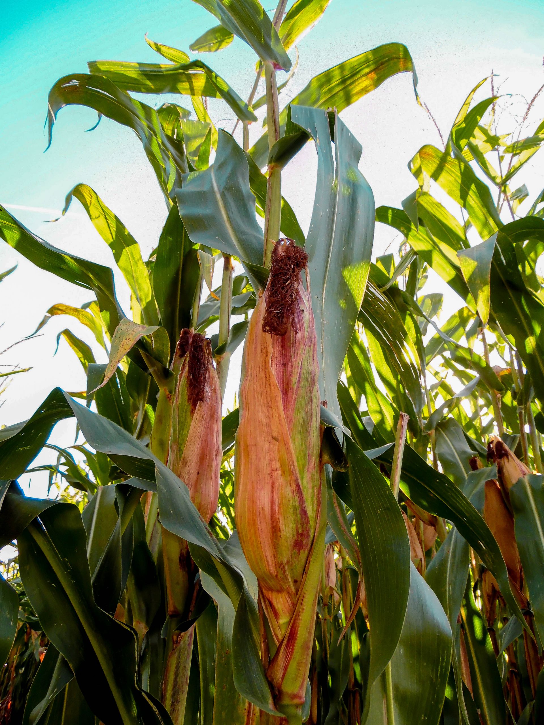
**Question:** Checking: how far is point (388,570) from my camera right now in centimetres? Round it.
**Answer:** It's 25 cm away.

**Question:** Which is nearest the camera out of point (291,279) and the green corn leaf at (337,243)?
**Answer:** I'd say point (291,279).

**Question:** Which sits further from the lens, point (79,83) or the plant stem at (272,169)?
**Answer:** The farther one is point (79,83).

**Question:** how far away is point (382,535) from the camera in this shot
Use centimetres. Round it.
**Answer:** About 26 cm.

